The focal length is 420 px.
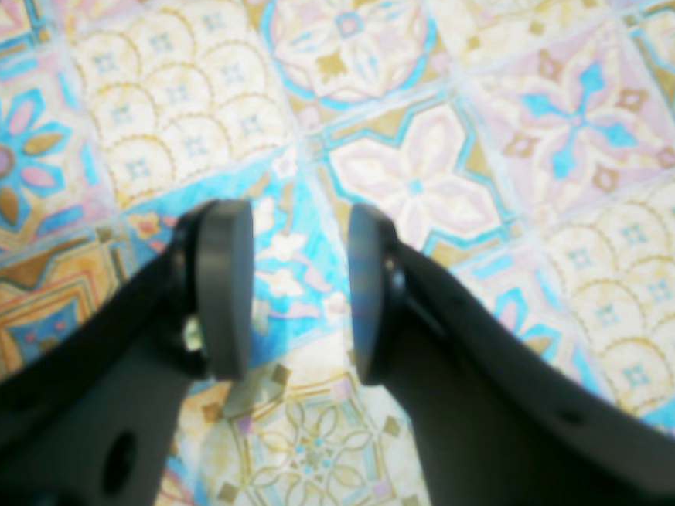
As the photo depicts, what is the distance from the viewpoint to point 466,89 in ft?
0.723

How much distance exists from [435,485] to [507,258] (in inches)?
5.63

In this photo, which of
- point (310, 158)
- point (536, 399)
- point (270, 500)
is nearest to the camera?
point (536, 399)

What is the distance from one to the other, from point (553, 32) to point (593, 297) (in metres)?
0.137

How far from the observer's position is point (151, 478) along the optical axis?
3.14 inches

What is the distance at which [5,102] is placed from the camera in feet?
0.614

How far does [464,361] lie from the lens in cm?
6.9

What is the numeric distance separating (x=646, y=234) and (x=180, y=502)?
0.808 ft

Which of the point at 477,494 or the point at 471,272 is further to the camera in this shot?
the point at 471,272

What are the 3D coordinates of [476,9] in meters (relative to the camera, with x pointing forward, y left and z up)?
(0.229, -0.071, 0.126)

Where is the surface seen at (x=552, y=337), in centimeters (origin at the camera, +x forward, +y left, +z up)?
(20.4, -9.7, -3.9)

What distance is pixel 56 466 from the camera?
0.051m

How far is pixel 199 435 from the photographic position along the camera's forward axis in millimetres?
176

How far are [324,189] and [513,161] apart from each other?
94mm

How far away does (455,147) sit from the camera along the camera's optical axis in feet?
0.702

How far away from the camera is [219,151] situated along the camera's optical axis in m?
0.198

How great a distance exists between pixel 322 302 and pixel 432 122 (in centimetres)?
10.4

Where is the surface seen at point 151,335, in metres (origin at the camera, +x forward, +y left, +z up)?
(0.074, 0.034, -0.015)

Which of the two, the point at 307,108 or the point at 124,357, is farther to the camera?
the point at 307,108

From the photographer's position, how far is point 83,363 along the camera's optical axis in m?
0.061

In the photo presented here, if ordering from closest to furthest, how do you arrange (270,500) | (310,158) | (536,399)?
(536,399) → (270,500) → (310,158)

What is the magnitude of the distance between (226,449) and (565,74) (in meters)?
0.245

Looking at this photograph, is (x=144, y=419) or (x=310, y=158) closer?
(x=144, y=419)
